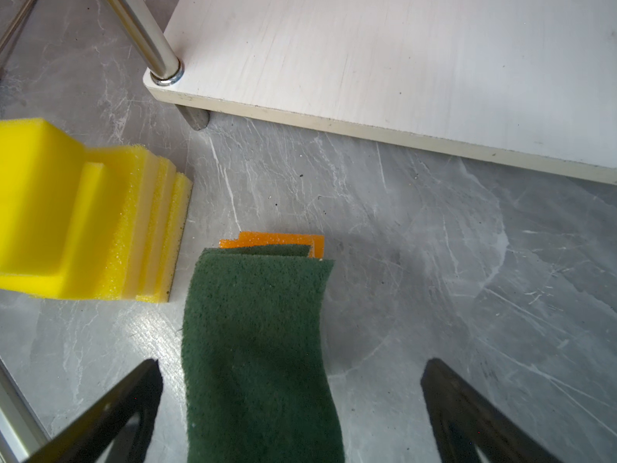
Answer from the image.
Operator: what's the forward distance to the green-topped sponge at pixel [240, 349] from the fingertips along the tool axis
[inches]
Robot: 0.7 inches
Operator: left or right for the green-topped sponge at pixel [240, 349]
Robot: left
